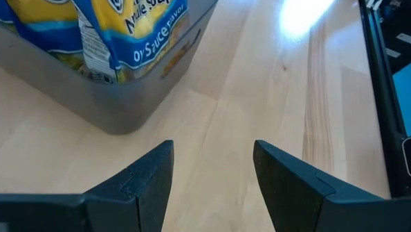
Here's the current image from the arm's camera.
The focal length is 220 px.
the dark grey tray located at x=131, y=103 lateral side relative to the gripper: left
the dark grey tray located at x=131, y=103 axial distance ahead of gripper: 1.8 inches
